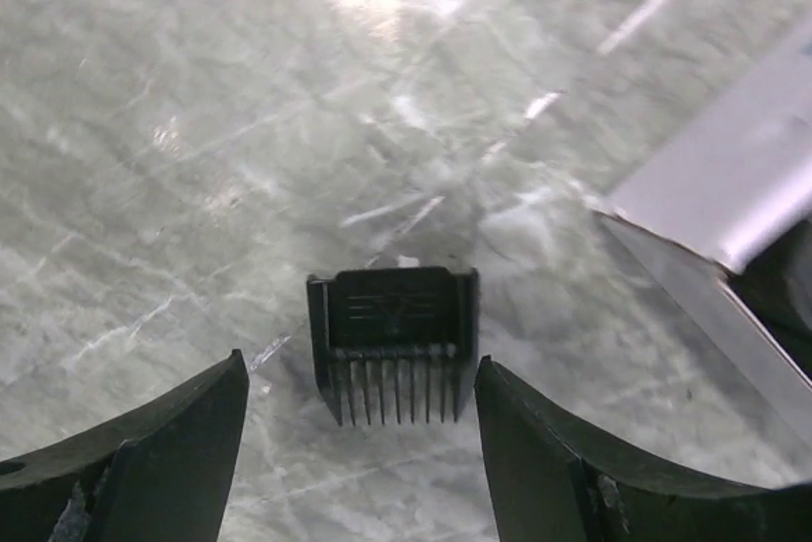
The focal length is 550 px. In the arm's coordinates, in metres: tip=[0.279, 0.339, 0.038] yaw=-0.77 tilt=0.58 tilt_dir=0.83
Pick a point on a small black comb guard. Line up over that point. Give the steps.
Small black comb guard: at (393, 331)
Going straight down, the gripper lands at: (361, 356)
Offset right in the picture ~ 0.009 m
Offset up in the picture ~ 0.008 m
Picture right, in the arm's axes = (cos(yaw), sin(yaw)) = (cos(-0.77), sin(-0.77)) = (0.718, -0.696)
Picture up, in the arm's axes = (-sin(yaw), cos(yaw)) = (0.696, 0.718)
Move = offset right * picture right + offset up * picture up = 0.009 * (0.718, -0.696) + 0.008 * (0.696, 0.718) = (0.012, -0.001) m
Target = tip + move = (0.279, 0.339) + (0.012, -0.001) = (0.291, 0.338) m
Distance to move = sqrt(0.012**2 + (-0.001)**2) = 0.012 m
Already lined up (within 0.02 m)? 0.012 < 0.02, so yes
